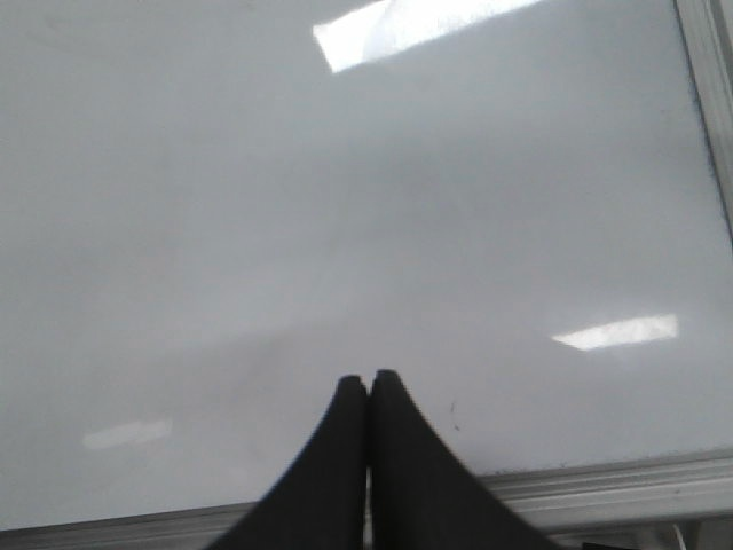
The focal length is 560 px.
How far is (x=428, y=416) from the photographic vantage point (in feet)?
0.66

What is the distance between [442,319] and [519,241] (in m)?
0.04

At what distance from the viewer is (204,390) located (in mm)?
222

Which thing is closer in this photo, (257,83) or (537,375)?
(537,375)

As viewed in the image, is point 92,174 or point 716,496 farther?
point 92,174

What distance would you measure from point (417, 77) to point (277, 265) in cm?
8.8

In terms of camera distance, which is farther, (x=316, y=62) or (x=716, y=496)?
(x=316, y=62)

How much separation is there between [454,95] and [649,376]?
11.7 cm

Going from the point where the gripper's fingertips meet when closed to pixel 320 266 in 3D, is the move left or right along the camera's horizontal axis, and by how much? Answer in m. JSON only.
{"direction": "left", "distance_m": 0.020}

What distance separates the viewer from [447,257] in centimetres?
20.3

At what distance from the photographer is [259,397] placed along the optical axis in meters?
0.22

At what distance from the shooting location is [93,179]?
0.763 feet

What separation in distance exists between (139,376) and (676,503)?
0.20m

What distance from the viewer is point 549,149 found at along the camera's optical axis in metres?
0.20

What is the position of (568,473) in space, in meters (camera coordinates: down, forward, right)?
(0.070, 0.187, 0.065)

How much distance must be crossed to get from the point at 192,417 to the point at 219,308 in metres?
0.04

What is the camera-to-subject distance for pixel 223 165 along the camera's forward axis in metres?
0.22

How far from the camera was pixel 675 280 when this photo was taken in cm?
18.6

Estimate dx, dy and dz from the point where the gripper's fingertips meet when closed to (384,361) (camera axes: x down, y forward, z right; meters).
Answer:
(0.004, 0.089, 0.004)

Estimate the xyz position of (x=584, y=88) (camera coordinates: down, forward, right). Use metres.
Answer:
(-0.060, 0.194, 0.073)

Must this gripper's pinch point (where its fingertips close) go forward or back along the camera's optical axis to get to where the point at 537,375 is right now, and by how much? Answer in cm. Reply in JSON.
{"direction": "forward", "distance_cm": 7.6}

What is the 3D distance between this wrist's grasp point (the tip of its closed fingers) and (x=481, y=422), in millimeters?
91

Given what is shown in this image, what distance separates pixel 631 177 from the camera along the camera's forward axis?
7.50 inches

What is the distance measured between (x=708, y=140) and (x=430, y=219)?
0.10m

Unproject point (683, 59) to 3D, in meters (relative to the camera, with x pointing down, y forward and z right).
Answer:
(-0.068, 0.188, 0.104)
